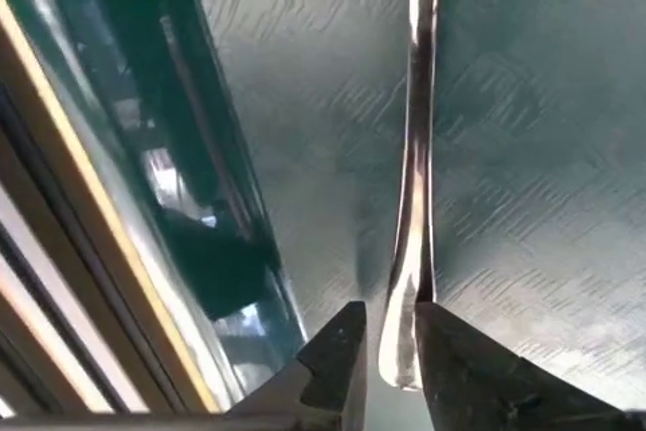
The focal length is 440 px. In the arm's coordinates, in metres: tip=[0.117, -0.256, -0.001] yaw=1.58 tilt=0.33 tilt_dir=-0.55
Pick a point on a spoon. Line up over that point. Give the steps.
Spoon: at (414, 176)
Going straight down, the gripper lands at: (390, 321)
Error right in the image ≈ 0.002 m
Error up in the image ≈ 0.039 m
Image right, in the arm's axes = (cos(yaw), sin(yaw)) = (cos(1.58), sin(1.58)) = (-0.009, 1.000)
Image up, in the arm's axes = (-sin(yaw), cos(yaw)) = (-1.000, -0.009)
Move = error right × image right + error up × image up = 0.002 × (-0.009, 1.000) + 0.039 × (-1.000, -0.009) = (-0.039, 0.002) m
Goal = tip + move = (0.117, -0.256) + (-0.039, 0.002) = (0.078, -0.254) m
Length of the move = √((-0.039)² + 0.002²) = 0.039 m
Lined up before the move (within 0.02 m)? 0.039 ≥ 0.02, so no
